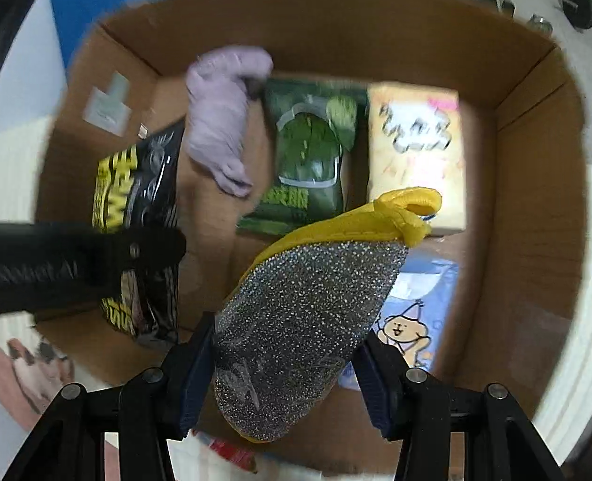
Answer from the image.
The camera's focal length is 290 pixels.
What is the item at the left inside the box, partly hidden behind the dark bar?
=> It is a shiny black packet with yellow lettering.
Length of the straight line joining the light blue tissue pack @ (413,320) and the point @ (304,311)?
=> 108 millimeters
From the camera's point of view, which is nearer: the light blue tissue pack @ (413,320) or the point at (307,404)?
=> The point at (307,404)
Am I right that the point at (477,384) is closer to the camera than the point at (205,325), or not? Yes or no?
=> No
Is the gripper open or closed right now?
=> The gripper is closed around a sparkly grey item with yellow edging.
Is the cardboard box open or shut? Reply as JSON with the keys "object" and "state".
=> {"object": "cardboard box", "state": "open"}
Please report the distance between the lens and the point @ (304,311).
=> 91 millimeters
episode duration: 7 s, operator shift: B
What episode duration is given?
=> 7 s
